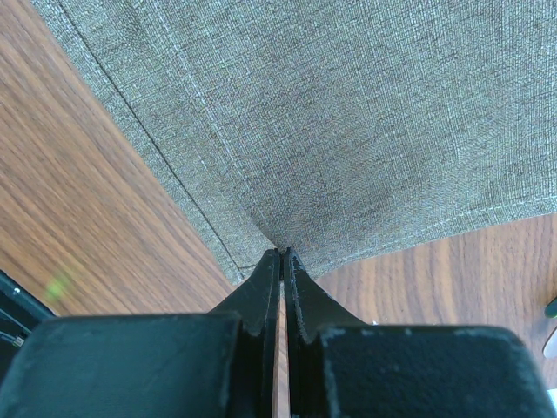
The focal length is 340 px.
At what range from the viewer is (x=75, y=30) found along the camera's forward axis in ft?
0.428

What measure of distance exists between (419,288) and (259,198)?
0.123m

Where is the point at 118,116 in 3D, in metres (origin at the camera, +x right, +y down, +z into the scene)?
(-0.074, -0.044, 0.151)

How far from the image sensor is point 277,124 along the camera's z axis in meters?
0.152

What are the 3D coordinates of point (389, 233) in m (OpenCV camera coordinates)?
(0.057, 0.011, 0.187)

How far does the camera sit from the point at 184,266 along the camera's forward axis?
20.9cm

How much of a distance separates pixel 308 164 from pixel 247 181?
0.102 ft

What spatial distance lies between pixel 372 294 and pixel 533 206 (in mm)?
103

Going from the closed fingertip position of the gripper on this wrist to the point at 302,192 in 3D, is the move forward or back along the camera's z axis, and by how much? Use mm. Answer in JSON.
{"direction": "forward", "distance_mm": 21}

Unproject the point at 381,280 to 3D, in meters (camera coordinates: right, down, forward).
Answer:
(0.061, 0.042, 0.216)

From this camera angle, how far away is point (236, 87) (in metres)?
0.143

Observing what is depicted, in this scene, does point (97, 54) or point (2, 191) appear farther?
point (2, 191)

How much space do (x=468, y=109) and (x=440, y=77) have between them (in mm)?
20

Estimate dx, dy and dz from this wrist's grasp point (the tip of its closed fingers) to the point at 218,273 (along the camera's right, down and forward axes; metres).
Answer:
(-0.041, 0.019, 0.064)

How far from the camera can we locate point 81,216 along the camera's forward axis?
7.31 inches

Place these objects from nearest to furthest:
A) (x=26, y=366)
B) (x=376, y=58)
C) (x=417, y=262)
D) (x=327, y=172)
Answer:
(x=26, y=366)
(x=376, y=58)
(x=327, y=172)
(x=417, y=262)

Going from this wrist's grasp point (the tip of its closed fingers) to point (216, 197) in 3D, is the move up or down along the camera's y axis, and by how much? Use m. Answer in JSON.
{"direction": "up", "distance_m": 0.027}

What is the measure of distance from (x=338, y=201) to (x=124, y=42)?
0.379ft

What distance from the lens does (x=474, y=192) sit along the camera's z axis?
172 mm

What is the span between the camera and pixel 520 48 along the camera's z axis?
0.132 metres

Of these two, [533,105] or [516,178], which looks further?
[516,178]

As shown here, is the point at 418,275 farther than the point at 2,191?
Yes

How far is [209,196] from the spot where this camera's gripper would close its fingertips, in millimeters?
53

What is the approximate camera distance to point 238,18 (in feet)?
0.419

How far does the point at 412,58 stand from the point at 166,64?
99 millimetres

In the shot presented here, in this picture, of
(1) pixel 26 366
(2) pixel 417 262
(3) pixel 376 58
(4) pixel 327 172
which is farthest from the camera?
(2) pixel 417 262

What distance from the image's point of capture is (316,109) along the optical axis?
14.8 centimetres
